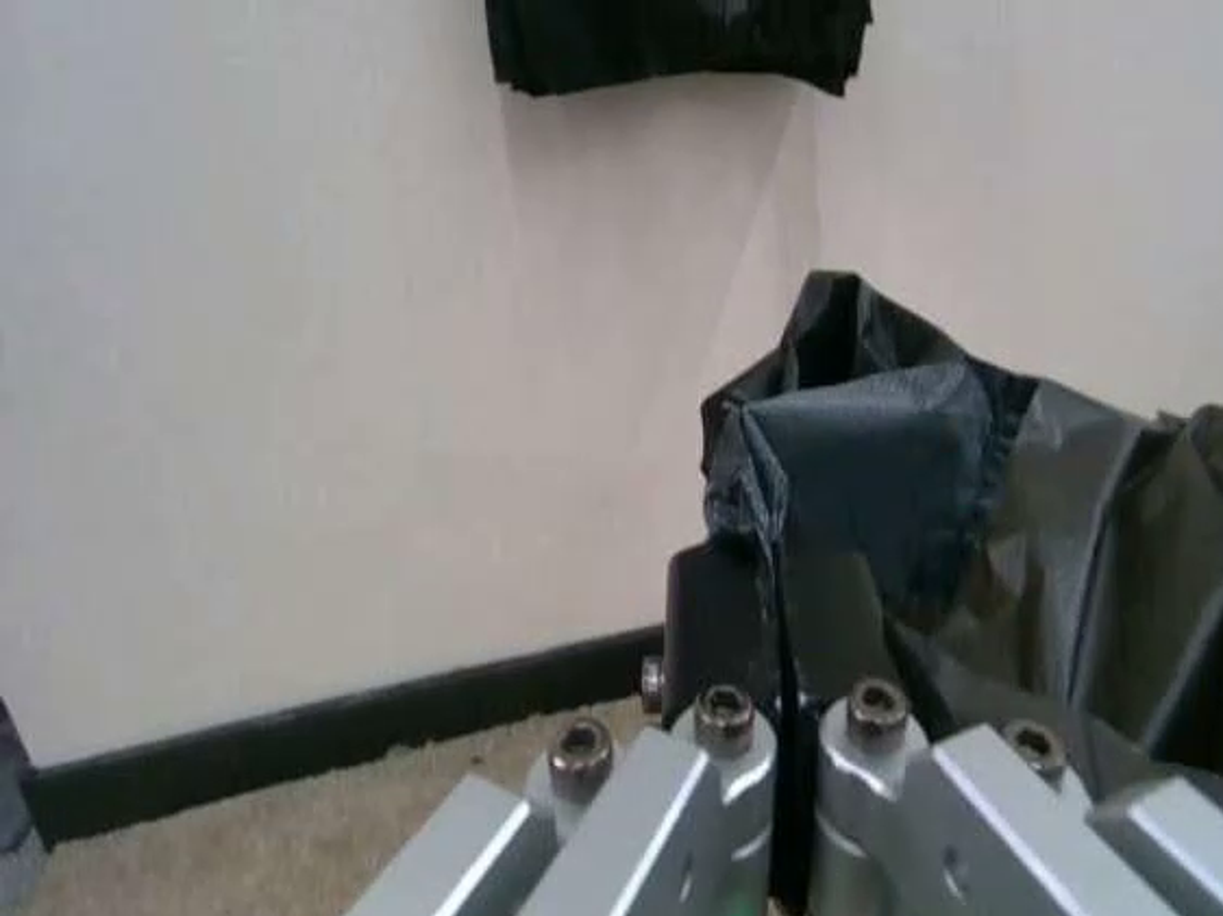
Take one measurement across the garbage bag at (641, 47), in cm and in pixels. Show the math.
Real span ≈ 24.1 cm
Edges: (490, 47), (860, 47)
Span in pixels = 860 − 490 = 370 px
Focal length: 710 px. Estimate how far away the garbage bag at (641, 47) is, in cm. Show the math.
Depth = focal length × real span / span in pixels = 710 × 24.1 / 370 = 46.2 cm
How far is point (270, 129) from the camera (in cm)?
45.9
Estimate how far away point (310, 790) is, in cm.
59.9
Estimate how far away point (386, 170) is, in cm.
48.3
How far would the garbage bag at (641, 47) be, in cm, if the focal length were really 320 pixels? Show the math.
Depth = focal length × real span / span in pixels = 320 × 24.1 / 370 = 20.8 cm
